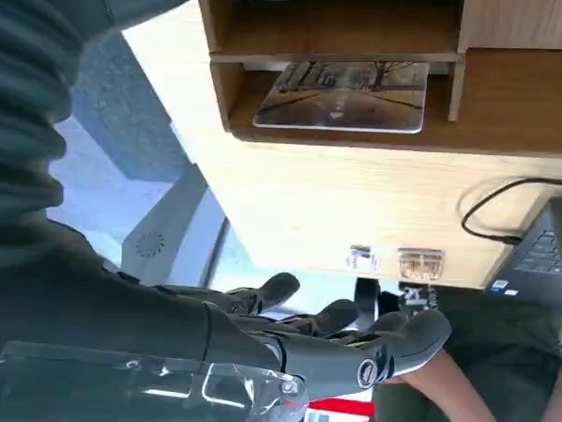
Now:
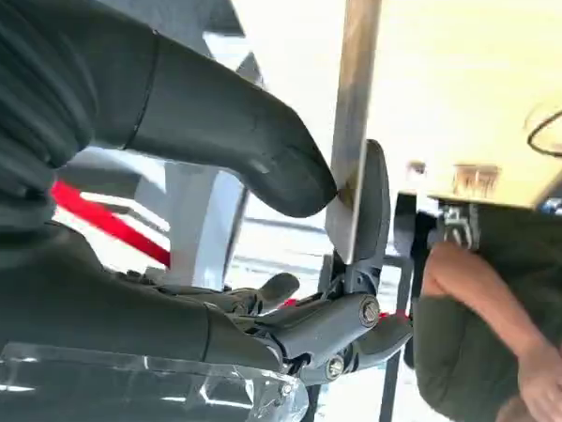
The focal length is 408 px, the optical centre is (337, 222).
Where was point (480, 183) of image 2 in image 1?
[426, 266]
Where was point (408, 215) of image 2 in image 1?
[369, 297]
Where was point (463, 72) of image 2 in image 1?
[388, 162]
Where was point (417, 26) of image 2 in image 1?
hidden
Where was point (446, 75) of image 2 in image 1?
[372, 165]
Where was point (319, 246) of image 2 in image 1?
hidden
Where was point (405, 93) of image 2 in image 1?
[337, 181]
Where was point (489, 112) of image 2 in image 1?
[420, 198]
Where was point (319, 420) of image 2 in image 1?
out of view
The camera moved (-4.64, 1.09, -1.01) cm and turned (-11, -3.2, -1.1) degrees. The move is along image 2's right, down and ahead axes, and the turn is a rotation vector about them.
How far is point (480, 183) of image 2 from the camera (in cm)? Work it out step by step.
In image 1: (426, 266)
Lens distortion: small
Without the rotation = (426, 266) rotated by (11, 3.2, 1.1) degrees = (450, 189)
Disparity in x = 450 - 480 = -30 px
Pixels from centre = 450 - 337 = 113 px
Depth = (focal length * move right - pixels from centre * move ahead) / disparity = (408 * (-4.64) - 113 * (-1.01)) / (-30) = (-1893.12 - (-114.13)) / (-30) = -1778.99 / (-30) = 59.3 cm
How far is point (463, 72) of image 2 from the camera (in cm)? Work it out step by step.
In image 1: (388, 162)
Lens distortion: small
Without the rotation = (388, 162) rotated by (11, 3.2, 1.1) degrees = (416, 79)
Disparity in x = 416 - 463 = -47 px
Pixels from centre = 416 - 337 = 79 px
Depth = (focal length * move right - pixels from centre * move ahead) / disparity = (408 * (-4.64) - 79 * (-1.01)) / (-47) = (-1893.12 - (-79.79)) / (-47) = -1813.33 / (-47) = 38.6 cm
